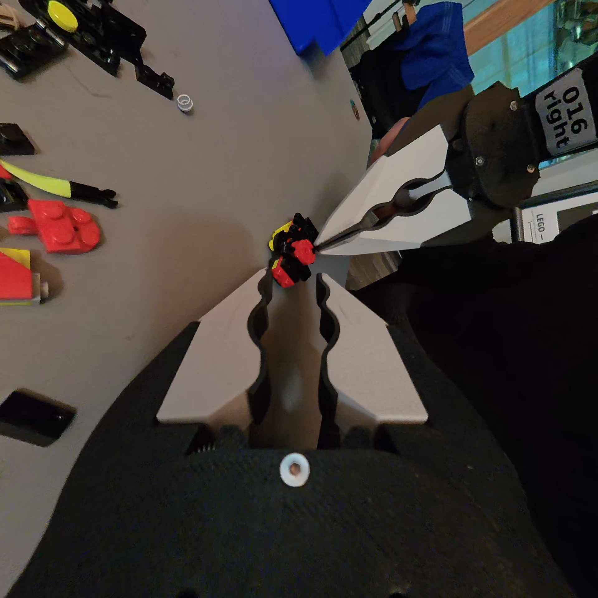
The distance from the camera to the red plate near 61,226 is 0.079 m.
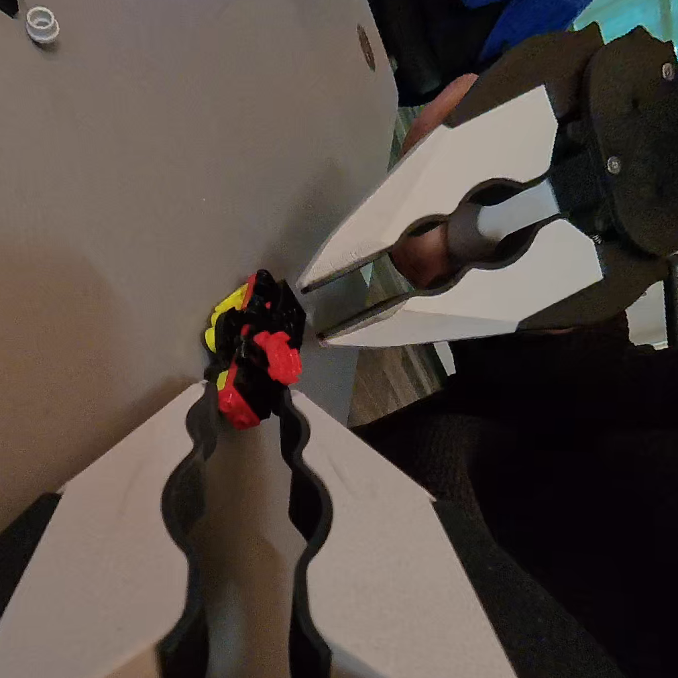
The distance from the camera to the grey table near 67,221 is 0.135 m.
